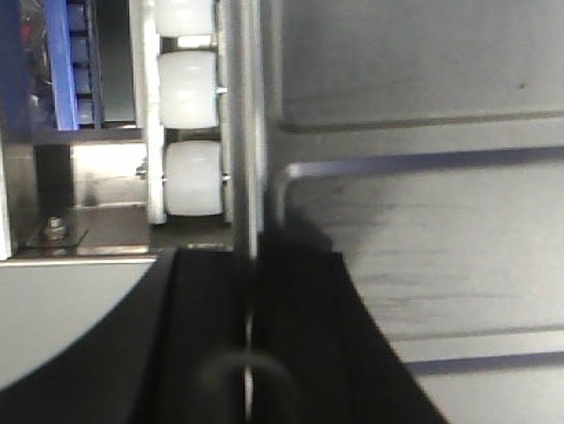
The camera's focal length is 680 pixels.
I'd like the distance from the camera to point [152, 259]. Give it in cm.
~26.2 cm
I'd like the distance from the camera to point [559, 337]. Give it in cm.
~14.4 cm
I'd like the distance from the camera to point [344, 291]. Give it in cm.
~10.0 cm
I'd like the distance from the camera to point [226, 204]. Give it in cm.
~27.3 cm
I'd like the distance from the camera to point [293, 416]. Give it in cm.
~7.4 cm
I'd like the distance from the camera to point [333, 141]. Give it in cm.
~11.7 cm
